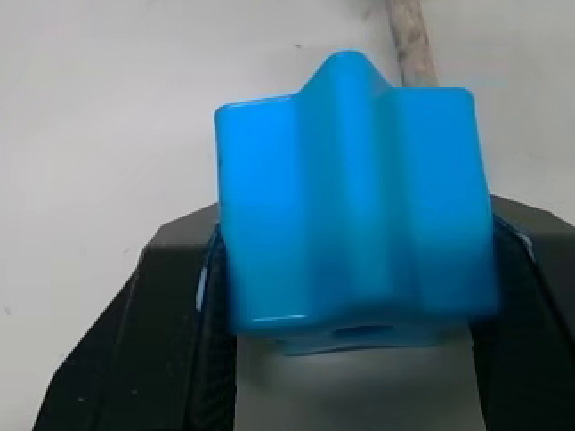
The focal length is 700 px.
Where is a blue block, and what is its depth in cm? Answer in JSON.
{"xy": [356, 218], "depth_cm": 7.1}
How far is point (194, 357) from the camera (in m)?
0.064
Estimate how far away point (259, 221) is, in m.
0.078
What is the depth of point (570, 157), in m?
0.101
